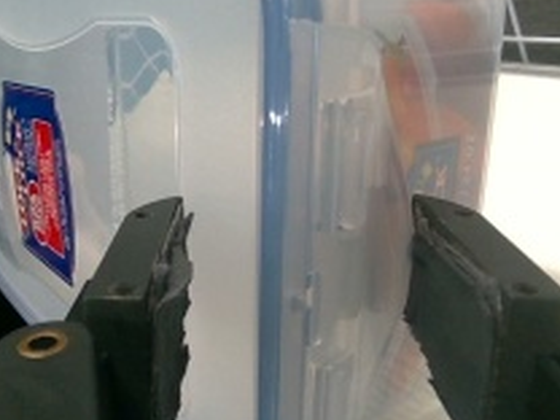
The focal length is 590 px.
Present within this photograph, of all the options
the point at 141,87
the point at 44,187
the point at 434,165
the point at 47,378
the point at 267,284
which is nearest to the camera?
the point at 47,378

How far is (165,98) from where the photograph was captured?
12.4 cm

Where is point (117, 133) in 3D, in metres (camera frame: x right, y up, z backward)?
(-0.045, 0.021, -0.159)

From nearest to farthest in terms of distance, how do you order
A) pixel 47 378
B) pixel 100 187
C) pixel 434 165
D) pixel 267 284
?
pixel 47 378
pixel 267 284
pixel 434 165
pixel 100 187

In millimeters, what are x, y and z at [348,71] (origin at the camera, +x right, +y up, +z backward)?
(10, 20, -86)

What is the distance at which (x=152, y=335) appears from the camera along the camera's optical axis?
0.231 ft

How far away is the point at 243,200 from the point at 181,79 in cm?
3.2

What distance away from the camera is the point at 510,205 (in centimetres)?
43.3

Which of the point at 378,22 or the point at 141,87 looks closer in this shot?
the point at 378,22

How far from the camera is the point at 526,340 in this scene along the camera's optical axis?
73 millimetres

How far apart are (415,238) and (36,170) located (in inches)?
6.14

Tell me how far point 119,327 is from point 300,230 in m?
0.031

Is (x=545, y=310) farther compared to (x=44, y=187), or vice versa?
(x=44, y=187)

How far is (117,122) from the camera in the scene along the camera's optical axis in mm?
158

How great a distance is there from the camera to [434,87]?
0.357ft

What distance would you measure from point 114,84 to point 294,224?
0.087 metres

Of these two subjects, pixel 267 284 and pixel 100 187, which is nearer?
pixel 267 284

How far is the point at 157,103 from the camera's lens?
13.0cm

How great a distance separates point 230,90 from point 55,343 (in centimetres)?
5.0

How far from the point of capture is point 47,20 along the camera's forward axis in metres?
0.176

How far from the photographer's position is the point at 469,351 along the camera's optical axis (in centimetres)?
7.9

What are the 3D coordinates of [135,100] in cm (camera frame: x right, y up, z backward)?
(-3.6, 2.7, -14.3)

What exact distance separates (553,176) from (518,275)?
0.395 m
